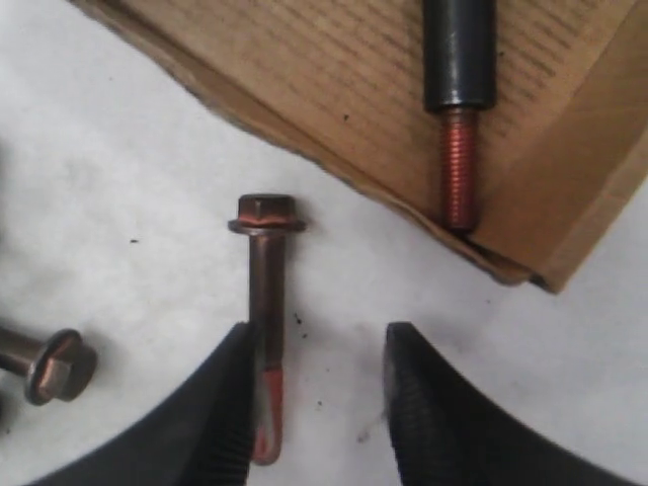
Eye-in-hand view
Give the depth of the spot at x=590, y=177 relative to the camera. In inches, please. ~4.1in
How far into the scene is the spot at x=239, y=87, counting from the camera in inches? ~5.4in
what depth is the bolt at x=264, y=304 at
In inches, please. ~5.2in
